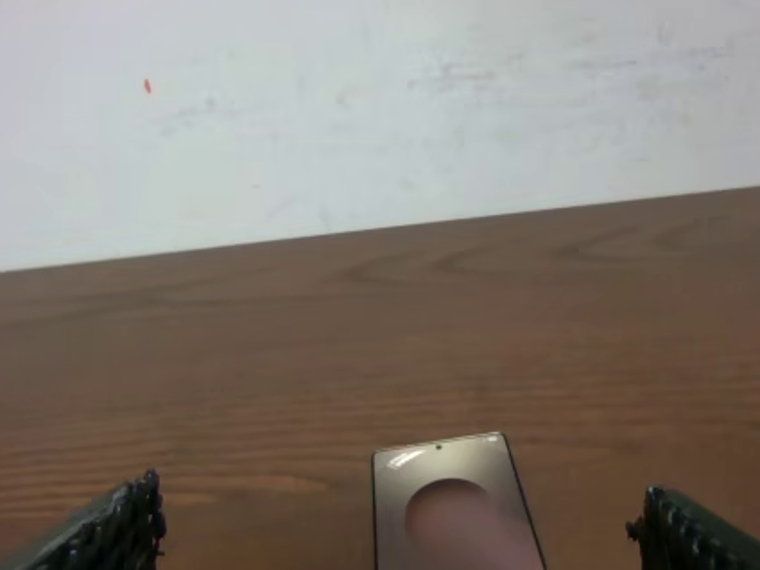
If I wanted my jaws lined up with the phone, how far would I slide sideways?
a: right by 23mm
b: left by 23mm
a
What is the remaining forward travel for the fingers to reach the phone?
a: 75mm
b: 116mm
b
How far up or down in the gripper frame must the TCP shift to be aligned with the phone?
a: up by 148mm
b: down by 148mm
b
